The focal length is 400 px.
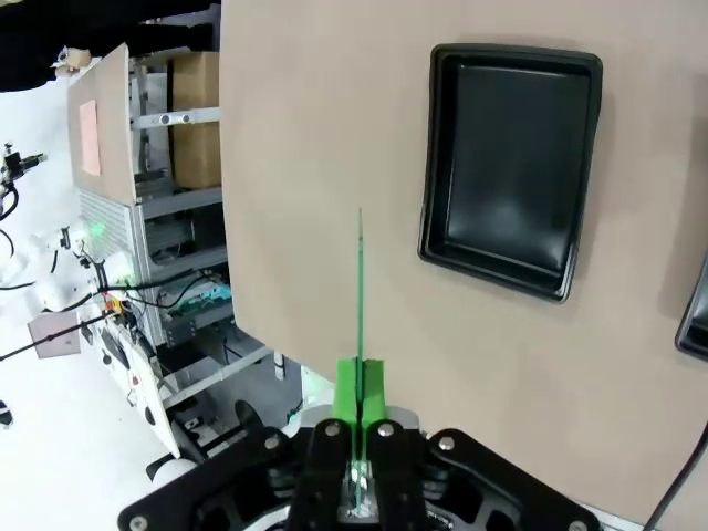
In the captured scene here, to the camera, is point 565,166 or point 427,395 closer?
point 565,166

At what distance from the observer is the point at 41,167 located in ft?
6.787

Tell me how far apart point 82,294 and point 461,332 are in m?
1.418

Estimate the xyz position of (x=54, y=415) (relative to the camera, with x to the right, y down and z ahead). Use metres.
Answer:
(-2.043, 0.954, 2.043)

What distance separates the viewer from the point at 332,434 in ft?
0.337

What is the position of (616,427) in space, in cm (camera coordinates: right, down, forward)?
(24.7, 14.2, 29.4)

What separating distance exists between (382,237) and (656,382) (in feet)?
1.004

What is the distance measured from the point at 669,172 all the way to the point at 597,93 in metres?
0.082

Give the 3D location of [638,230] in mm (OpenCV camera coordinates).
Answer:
(220, -35, 248)

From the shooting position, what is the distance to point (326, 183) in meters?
0.440

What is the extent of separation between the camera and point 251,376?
8.149 ft

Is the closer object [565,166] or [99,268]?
[565,166]

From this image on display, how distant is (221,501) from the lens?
82 millimetres

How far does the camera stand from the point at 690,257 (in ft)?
0.732

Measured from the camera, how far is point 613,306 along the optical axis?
0.909ft

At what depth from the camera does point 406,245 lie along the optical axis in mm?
397

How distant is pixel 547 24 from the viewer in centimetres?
24.3

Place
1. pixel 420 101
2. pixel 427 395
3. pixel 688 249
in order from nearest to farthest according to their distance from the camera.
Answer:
pixel 688 249 → pixel 420 101 → pixel 427 395

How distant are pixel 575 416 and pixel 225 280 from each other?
1949 mm

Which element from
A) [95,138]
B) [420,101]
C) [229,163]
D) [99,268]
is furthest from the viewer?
[95,138]

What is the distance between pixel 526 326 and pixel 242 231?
0.416 metres

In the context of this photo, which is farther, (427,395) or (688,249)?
(427,395)

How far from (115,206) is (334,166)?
4.460 ft
